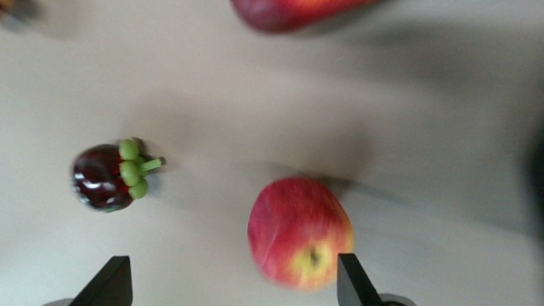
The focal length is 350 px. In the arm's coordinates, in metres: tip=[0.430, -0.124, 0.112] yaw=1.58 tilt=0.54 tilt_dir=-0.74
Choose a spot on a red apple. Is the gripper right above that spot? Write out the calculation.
Red apple: pixel (300, 231)
Going straight down, the gripper lands at: (302, 146)
Offset right in the picture ≈ 0.017 m
Offset up in the picture ≈ -0.024 m
Picture right, in the arm's axes = (cos(yaw), sin(yaw)) = (cos(1.58), sin(1.58)) = (-0.009, 1.000)
Picture up, in the arm's axes = (-sin(yaw), cos(yaw)) = (-1.000, -0.009)
Move = offset right × picture right + offset up × picture up = 0.017 × (-0.009, 1.000) + (-0.024) × (-1.000, -0.009) = (0.024, 0.017) m
New position = tip + move = (0.430, -0.124) + (0.024, 0.017) = (0.454, -0.107) m
Length of the move = √(0.024² + 0.017²) = 0.029 m
Lined up (within 0.02 m)? 0.029 ≥ 0.02, so no
